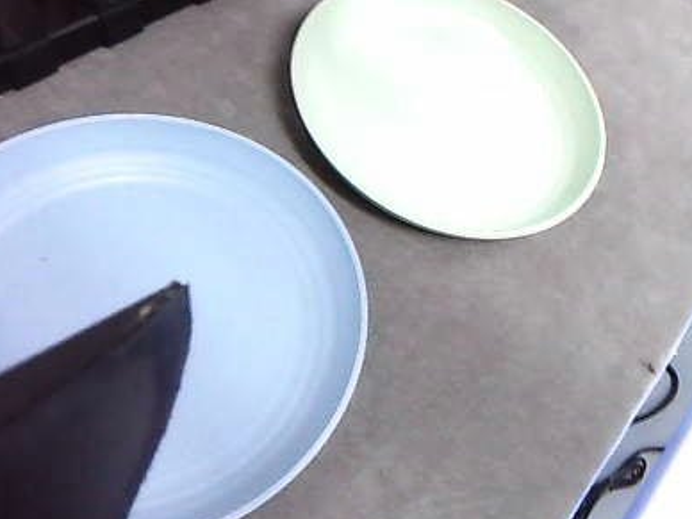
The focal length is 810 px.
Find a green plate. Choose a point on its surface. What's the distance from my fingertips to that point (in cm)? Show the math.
Where the fingertips would meet: pixel (464, 305), depth ≈ 13.3 cm
Green plate: pixel (448, 106), depth ≈ 50.9 cm
Ahead = object depth - fingertip depth = 50.9 - 13.3 = 37.6 cm
Right of the fingertips ≈ -1.0 cm
Down from the fingertips ≈ -5.0 cm
Straight-line distance = sqrt(ahead^2 + right^2 + down^2) = sqrt(37.6^2 + (-1.0)^2 + (-5.0)^2) = 37.9 cm
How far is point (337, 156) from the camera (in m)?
0.45
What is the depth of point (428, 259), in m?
0.44
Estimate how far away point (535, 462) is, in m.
0.40
